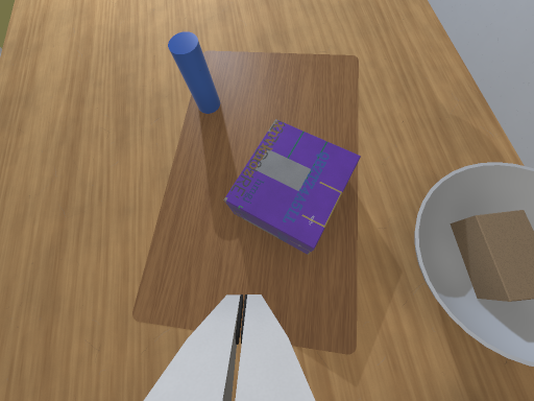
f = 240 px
Prompt: how far forward along the gripper's axis is the box @ (x=292, y=185) relative to the finger tips
a. 0.305 m
b. 0.128 m
c. 0.197 m
d. 0.471 m
Response: b

Prompt: Find how much the cylinder is above or below the end effector axis, per the wrist camera.
a. 0.122 m down
b. 0.122 m up
Response: b

Prompt: How far apart sideways are the gripper tips and the box @ (x=498, y=255), and in what direction?
a. 0.207 m to the right
b. 0.207 m to the left
Response: a

Prompt: I need to line up with the bowl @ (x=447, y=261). How far sideways?
a. 0.191 m to the left
b. 0.191 m to the right
Response: b

Prompt: Quick check: the spot at pixel (x=451, y=320) or the spot at pixel (x=359, y=280), which is closer to the claw?
a. the spot at pixel (x=451, y=320)
b. the spot at pixel (x=359, y=280)
Response: b

